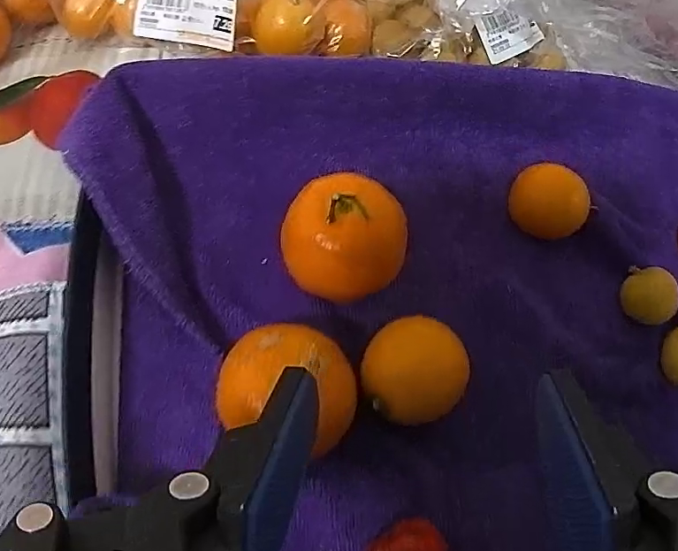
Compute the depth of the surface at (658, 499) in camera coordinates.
Its depth is about 66 mm.

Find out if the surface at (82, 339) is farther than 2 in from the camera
Yes

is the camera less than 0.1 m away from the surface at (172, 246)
No

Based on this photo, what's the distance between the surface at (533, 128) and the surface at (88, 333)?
Close to 202 mm.

